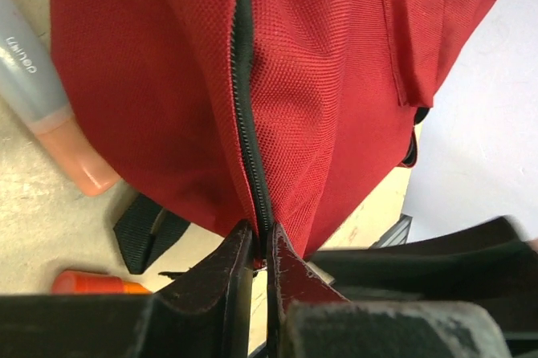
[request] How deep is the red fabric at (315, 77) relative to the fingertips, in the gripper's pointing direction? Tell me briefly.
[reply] 22 mm ahead.
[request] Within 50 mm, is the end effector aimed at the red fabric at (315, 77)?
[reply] No.
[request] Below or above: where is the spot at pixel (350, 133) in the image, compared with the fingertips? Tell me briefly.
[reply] The spot at pixel (350, 133) appears above the fingertips in the image.
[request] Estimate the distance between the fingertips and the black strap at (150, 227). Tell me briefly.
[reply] 104 mm.
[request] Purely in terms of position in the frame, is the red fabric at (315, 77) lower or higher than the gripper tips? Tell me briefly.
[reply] In the frame, the red fabric at (315, 77) appears higher than the gripper tips.
